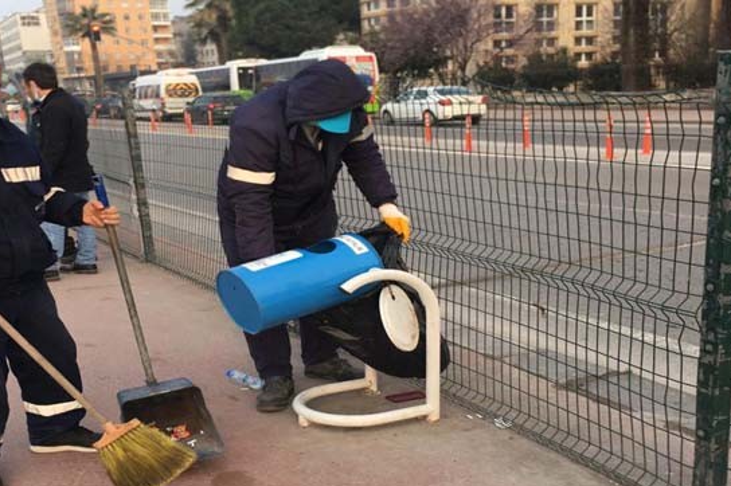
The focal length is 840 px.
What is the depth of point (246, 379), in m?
4.412
